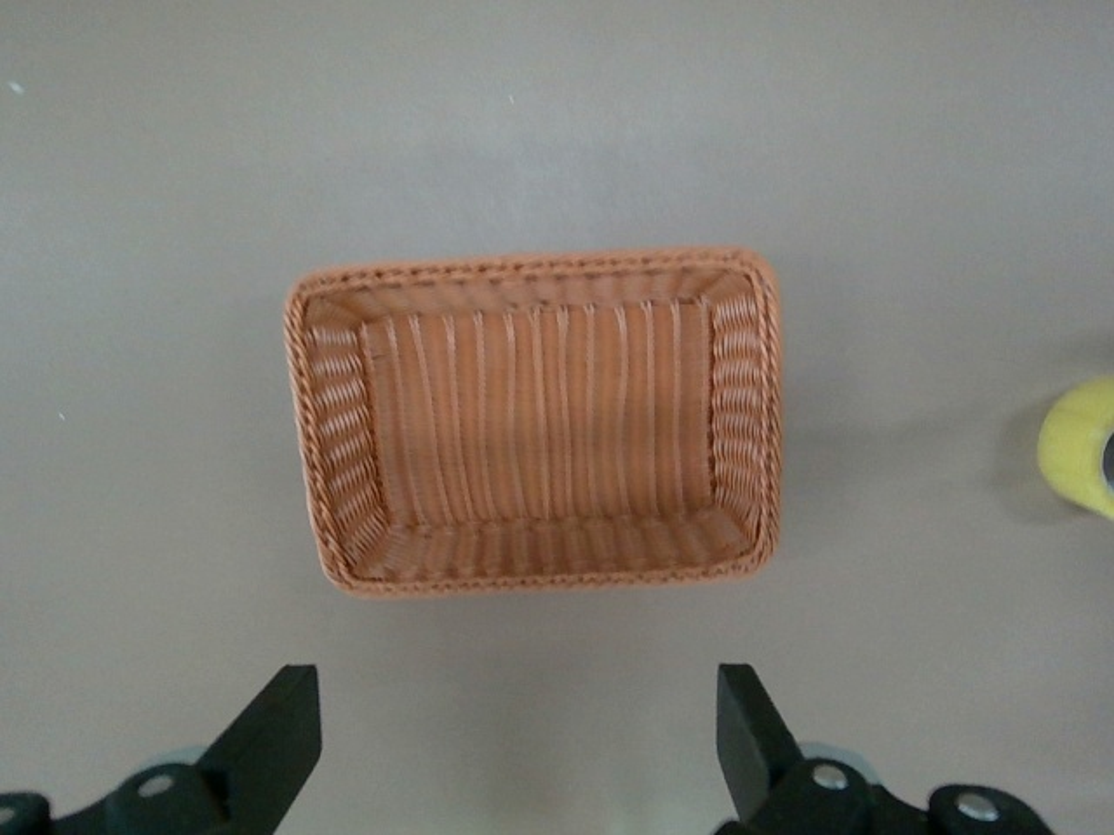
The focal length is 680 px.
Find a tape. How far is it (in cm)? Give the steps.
Position in the image: (1076, 434)
Edge pixels: (1075, 388), (1075, 503)
Span in the image = 503 - 388 = 115 px
True span ~ 9.3 cm
Depth = focal length * true span / span in the image = 680 * 9.3 / 115 = 55.0 cm
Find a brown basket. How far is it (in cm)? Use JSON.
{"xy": [519, 421], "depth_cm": 53.9}
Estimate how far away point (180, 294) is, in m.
0.523
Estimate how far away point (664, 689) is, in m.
0.591
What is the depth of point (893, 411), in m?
0.546
